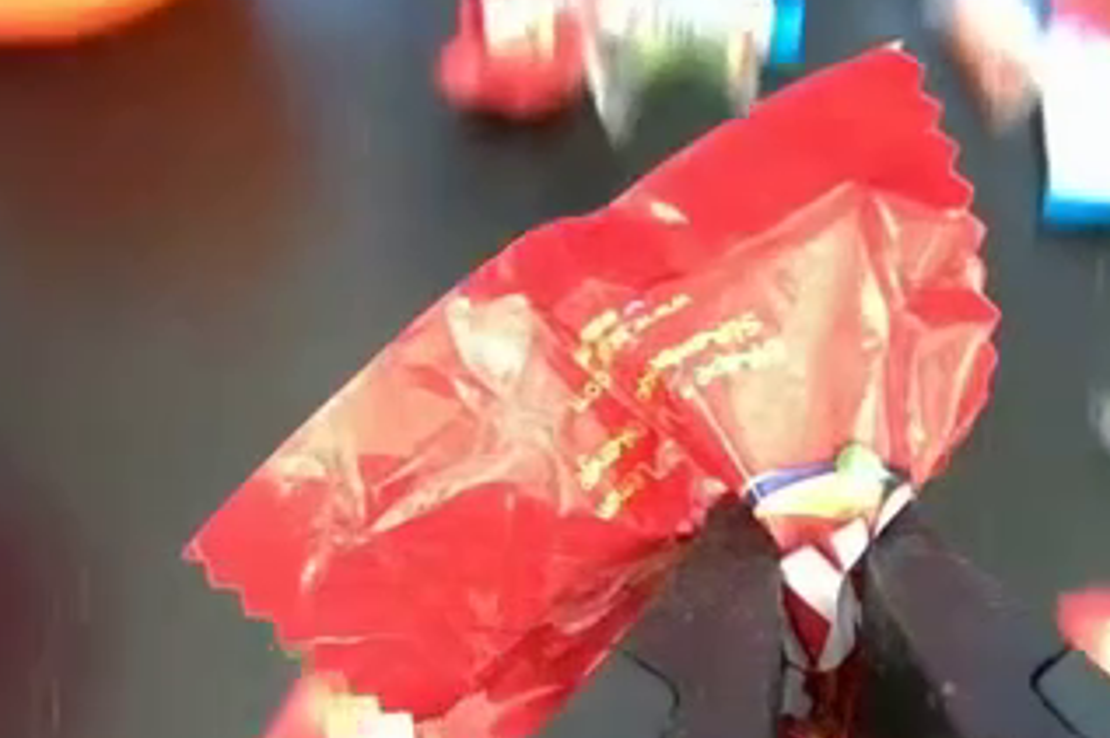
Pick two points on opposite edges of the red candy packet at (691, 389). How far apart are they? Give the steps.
Physical size ≈ 7.3 cm
Opposite edges: (282, 632), (974, 222)
Size in the image = √((974 - 282)² + (632 - 222)²) = 804 px
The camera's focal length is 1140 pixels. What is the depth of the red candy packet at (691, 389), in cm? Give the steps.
Distance from the camera = focal length × physical size / size in the image = 1140 × 7.3 / 804 = 10.4 cm
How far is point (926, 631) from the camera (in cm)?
7.7
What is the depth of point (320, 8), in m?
0.427
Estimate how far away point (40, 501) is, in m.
0.298
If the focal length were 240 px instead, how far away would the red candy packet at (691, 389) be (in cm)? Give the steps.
Distance from the camera = focal length × physical size / size in the image = 240 × 7.3 / 804 = 2.2 cm
